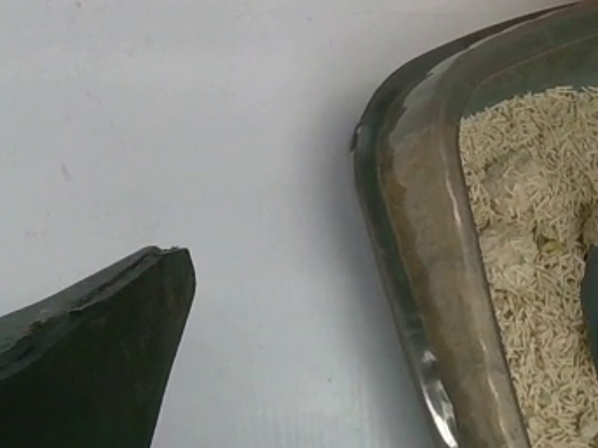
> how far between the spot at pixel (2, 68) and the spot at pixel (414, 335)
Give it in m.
approximately 0.258 metres
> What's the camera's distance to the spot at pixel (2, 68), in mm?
approximately 376 millimetres
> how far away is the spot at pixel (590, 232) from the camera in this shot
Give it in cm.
approximately 34.8 centimetres
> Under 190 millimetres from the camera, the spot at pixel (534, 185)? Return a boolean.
false
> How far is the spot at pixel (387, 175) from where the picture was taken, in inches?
approximately 11.6 inches
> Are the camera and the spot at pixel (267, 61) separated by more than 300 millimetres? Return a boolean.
true
